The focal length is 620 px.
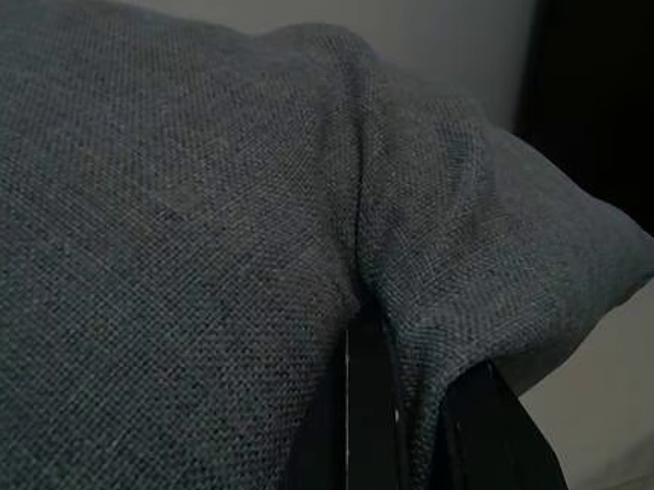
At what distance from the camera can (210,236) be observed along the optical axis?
0.09 m

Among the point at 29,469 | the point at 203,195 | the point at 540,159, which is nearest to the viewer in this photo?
the point at 29,469

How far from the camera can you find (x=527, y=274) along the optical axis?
99 millimetres

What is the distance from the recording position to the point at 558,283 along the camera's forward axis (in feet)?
0.33

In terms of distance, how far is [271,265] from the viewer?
93mm

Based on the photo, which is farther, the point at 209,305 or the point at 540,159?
the point at 540,159

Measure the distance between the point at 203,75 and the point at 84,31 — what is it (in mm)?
28

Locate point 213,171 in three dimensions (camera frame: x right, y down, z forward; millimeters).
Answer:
(-19, -12, 102)

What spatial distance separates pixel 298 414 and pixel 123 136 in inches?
2.15

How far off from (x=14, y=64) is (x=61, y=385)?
6.9cm

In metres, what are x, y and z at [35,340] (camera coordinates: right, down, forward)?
(-0.036, 0.012, 0.078)

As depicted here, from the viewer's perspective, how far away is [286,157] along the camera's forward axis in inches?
4.35

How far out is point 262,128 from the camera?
113mm

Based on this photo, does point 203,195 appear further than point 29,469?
Yes

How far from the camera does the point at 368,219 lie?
0.361 feet

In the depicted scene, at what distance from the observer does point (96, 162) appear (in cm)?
9.9

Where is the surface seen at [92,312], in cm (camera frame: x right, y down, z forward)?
(-3.1, 0.9, 8.1)

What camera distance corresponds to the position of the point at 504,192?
0.393 ft

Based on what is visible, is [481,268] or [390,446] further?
[481,268]

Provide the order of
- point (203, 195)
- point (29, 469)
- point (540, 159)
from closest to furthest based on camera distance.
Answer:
point (29, 469) → point (203, 195) → point (540, 159)

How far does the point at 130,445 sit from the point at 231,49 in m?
0.09

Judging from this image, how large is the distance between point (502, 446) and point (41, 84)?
0.319 ft

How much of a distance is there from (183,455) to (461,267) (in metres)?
0.05
